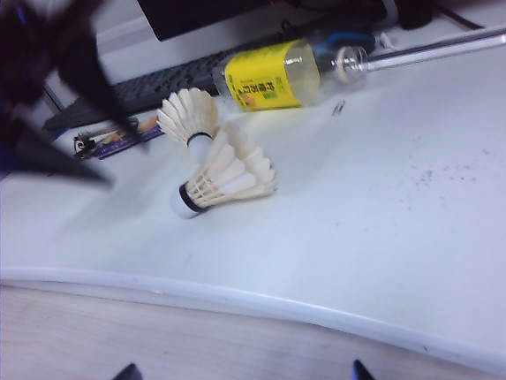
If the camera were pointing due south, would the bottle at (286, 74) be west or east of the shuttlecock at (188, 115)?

West

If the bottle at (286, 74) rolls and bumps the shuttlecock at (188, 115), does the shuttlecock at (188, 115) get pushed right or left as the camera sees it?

Left

